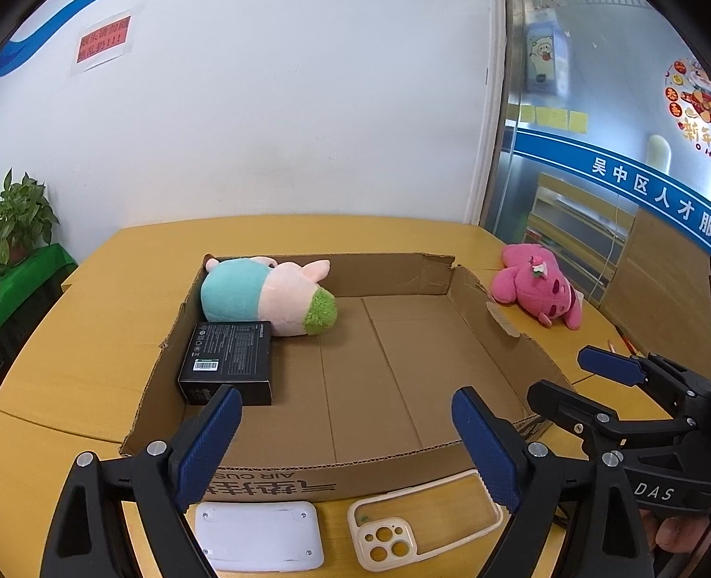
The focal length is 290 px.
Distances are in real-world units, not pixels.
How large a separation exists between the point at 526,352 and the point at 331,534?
31.8cm

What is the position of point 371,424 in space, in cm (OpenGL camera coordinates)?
(1.8, -14.5, -28.6)

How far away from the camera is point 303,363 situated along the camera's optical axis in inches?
13.81

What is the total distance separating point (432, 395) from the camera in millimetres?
328

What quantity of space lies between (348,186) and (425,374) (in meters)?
0.727

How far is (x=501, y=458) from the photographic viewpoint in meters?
0.065

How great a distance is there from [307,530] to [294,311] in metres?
0.247

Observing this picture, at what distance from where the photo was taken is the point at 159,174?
2.355 feet

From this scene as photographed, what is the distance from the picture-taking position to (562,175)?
2.328 ft

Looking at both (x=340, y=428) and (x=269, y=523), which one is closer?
(x=269, y=523)

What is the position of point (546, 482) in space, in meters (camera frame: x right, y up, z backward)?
(0.052, -0.050, -0.050)

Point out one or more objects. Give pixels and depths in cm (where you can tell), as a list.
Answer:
- teal-and-pink plush pig (267, 296): 34.3 cm
- pink plush (536, 292): 48.9 cm
- clear phone case (421, 523)
- black box (229, 360): 28.1 cm
- shallow cardboard box (515, 341): 35.3 cm

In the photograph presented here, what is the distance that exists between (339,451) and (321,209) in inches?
31.94

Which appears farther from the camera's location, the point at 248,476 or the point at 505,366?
the point at 505,366

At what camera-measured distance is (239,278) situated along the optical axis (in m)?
0.341

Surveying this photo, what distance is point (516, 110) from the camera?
0.827 m

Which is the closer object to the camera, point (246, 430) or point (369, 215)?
point (246, 430)

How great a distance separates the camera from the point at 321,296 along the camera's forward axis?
0.359 metres
